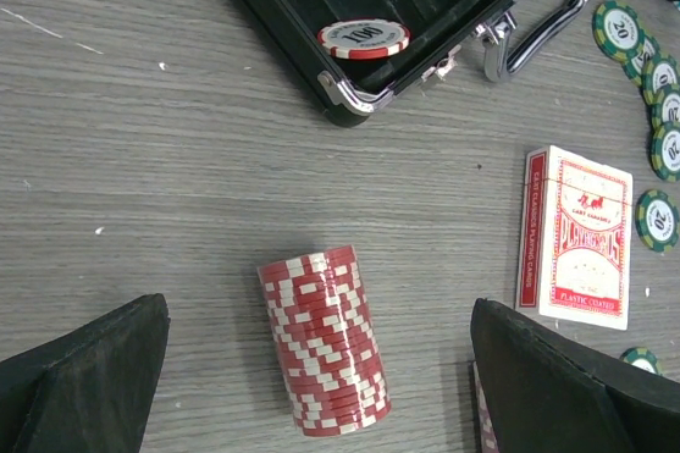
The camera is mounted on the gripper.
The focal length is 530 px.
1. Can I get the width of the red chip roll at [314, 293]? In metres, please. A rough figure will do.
0.04 m
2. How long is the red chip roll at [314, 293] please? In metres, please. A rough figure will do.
0.07 m
